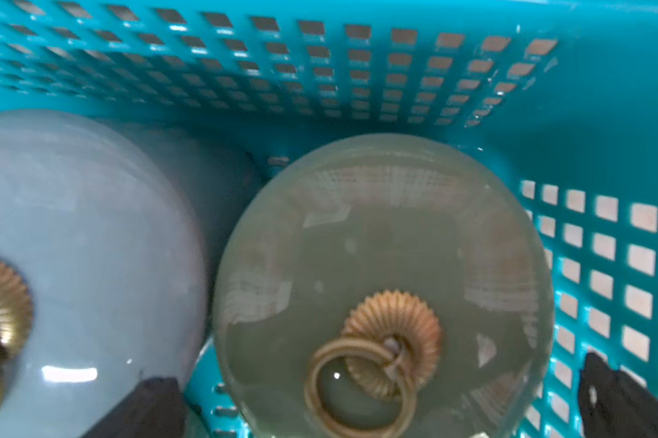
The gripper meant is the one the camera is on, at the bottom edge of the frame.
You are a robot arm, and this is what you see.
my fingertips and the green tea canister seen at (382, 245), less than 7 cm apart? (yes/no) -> yes
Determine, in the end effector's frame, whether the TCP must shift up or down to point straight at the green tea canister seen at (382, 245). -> up
